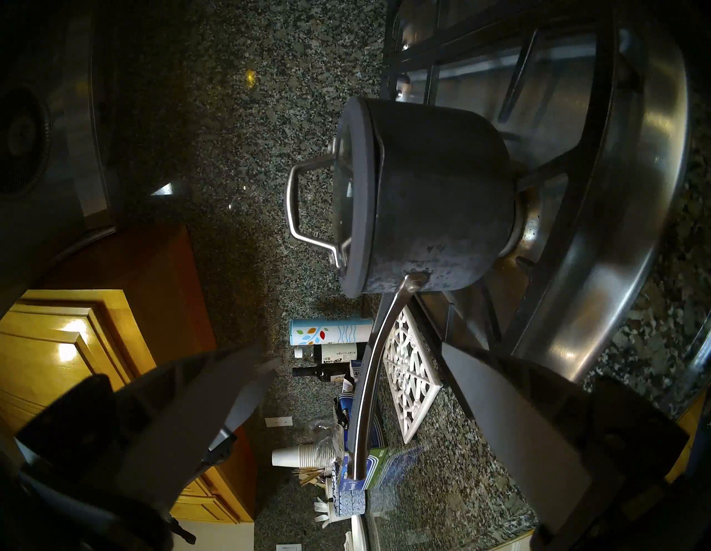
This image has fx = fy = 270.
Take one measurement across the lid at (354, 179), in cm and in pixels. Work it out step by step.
Real span ~ 12.8 cm
Edge pixels: (349, 297), (358, 97)
Span in the image = sqrt((358 - 349)**2 + (297 - 97)**2) = 200 px
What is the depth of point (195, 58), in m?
0.443
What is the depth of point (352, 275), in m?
0.176
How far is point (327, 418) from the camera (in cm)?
110.1
